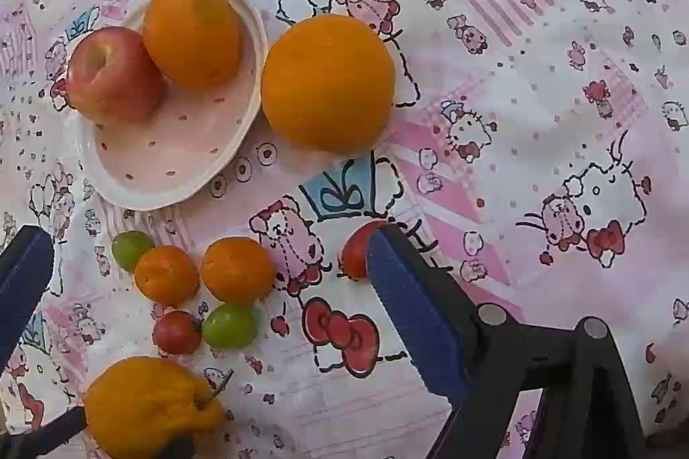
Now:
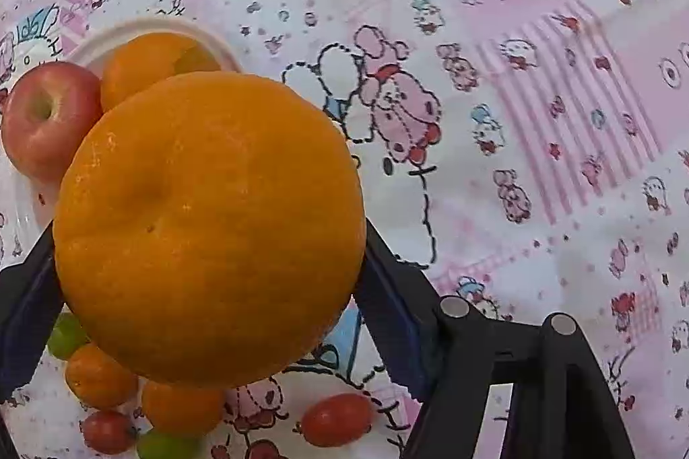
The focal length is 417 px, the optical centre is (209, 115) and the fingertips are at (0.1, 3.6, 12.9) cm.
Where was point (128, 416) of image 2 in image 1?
[194, 314]
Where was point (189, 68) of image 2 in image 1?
[206, 0]
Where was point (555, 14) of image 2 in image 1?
out of view
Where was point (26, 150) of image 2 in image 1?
[90, 92]
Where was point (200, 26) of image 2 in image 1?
out of view
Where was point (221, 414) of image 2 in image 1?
[274, 282]
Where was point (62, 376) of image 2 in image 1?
[132, 286]
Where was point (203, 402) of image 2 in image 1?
[257, 272]
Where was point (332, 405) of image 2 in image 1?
[362, 232]
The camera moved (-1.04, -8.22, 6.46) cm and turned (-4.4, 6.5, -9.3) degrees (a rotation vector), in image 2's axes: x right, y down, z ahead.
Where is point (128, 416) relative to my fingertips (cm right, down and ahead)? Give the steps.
In image 1: (194, 314)
Lens distortion: too large to triangulate
Depth ~ 21.8 cm
Right of the camera ~ -5.3 cm
Down from the camera ~ 19.8 cm
Offset = (right, down, depth) - fingertips = (-5.3, 19.8, 21.8) - (0.1, 3.6, 12.9) = (-5.4, 16.2, 8.9) cm
Between the fingers? no
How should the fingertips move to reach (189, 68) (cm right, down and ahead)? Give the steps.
In image 1: (206, 0)
Lens distortion: small
With the camera's turn undone = (206, 0) rotated by (4.4, -6.5, 9.3) degrees = (180, -39)
Disparity in y = -39 - 68 = -107 px
Pixels from centre = -39 - 115 = -154 px
Depth = (focal length * move down - pixels from centre * move ahead) / disparity = (417 * (-8.22) - (-154) * 6.46) / (-107) = (-3427.74 - (-994.84)) / (-107) = -2432.9 / (-107) = 22.7 cm
Right of the camera = (x - centre x) * depth / focal length = (189 - 209) * 22.7 / 417 = -1.1 cm
Down from the camera = (y - centre y) * depth / focal length = (68 - 115) * 22.7 / 417 = -2.6 cm
Offset = (right, down, depth) - fingertips = (-1.1, -2.6, 22.7) - (0.1, 3.6, 12.9) = (-1.2, -6.2, 9.8) cm
Between the fingers? no
